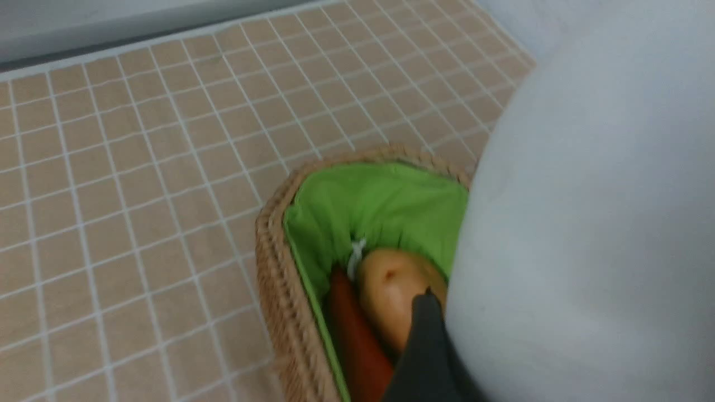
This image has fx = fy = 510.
Q: How far apart, point to point, are the surface at 452,199 and the carrot seen at 357,346? Answer in meters. Number only.
A: 0.134
Q: Please determine how far apart the surface at 380,137 and the surface at 294,72 are. Answer in meters. Number only.
A: 0.152
Q: So how far away from us is the surface at 375,204 in this picture? Answer in meters. Number only.
A: 0.397
Q: I'm wondering how far the surface at 341,233 is from the surface at 375,204. Answer in meters. Number only.
A: 0.036
Q: Need depth of the carrot seen at 357,346 from the camera. Answer in meters. Number only.
A: 0.333
Q: is the camera less than 0.2 m away from the surface at 452,199
Write 1 for yes and 0 for no.
A: 0
